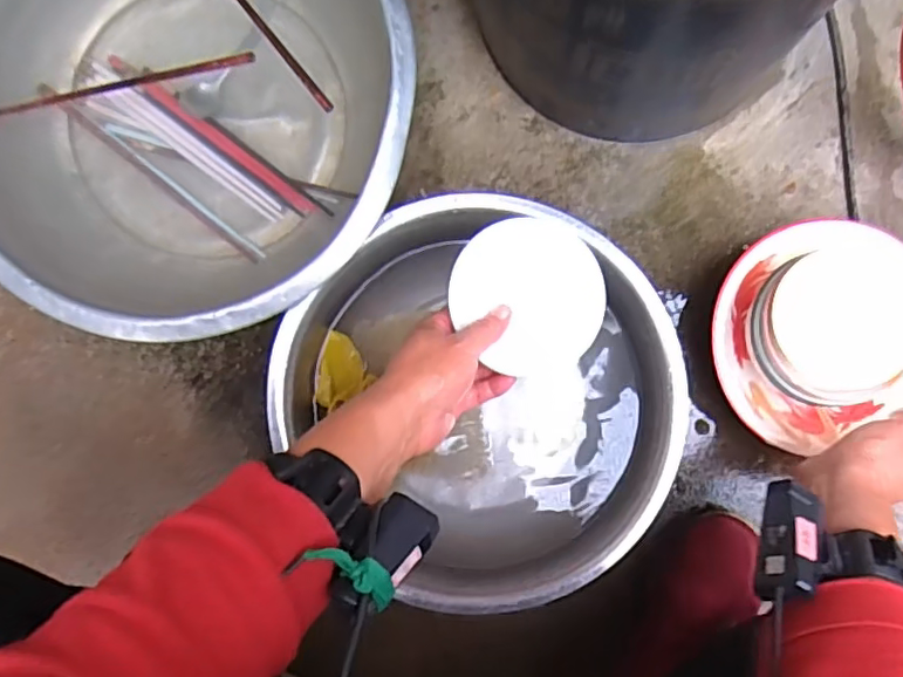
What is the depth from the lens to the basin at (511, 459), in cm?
61.7
